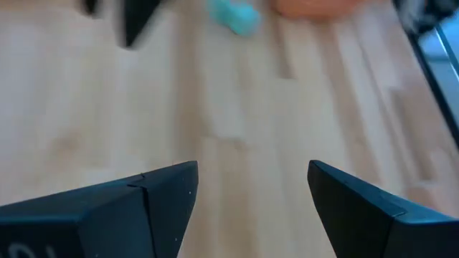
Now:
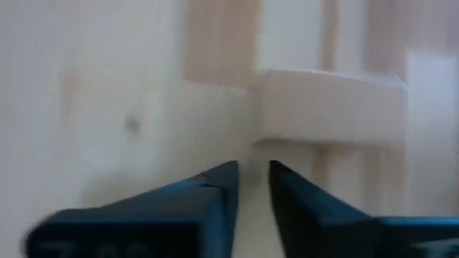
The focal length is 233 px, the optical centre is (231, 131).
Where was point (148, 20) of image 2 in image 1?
[336, 162]
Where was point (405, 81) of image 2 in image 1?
[431, 163]
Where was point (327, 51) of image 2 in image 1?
[399, 158]
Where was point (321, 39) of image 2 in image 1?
[395, 153]
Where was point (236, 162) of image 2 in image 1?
on the gripper
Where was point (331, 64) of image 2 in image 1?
[403, 163]
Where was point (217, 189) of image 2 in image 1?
on the gripper
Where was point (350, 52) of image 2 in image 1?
[407, 156]
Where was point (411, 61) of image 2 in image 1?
[430, 154]
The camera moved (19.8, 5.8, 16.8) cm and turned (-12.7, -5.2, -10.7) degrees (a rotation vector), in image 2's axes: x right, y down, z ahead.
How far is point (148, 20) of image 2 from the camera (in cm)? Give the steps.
In image 1: (336, 162)
Lens distortion: small
Without the rotation = (336, 162) rotated by (12.7, 5.2, 10.7) degrees = (358, 132)
Disparity in x = 358 − 148 = 210 px
Pixels from centre = 358 − 231 = 127 px
Depth = (focal length × move right − pixels from centre × move ahead) / disparity = (233 × 19.8 − 127 × 16.8) / 210 = (4613.4 − 2133.6) / 210 = 2479.8 / 210 = 11.8 cm
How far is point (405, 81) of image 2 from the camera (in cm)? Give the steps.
In image 1: (431, 163)
Lens distortion: small
Without the rotation = (431, 163) rotated by (12.7, 5.2, 10.7) degrees = (460, 153)
Disparity in y = 153 − 81 = 72 px
Pixels from centre = 153 − 131 = 22 px
Depth = (focal length × move down − pixels from centre × move ahead) / disparity = (233 × 5.8 − 22 × 16.8) / 72 = (1351.4 − 369.6) / 72 = 981.8 / 72 = 13.6 cm
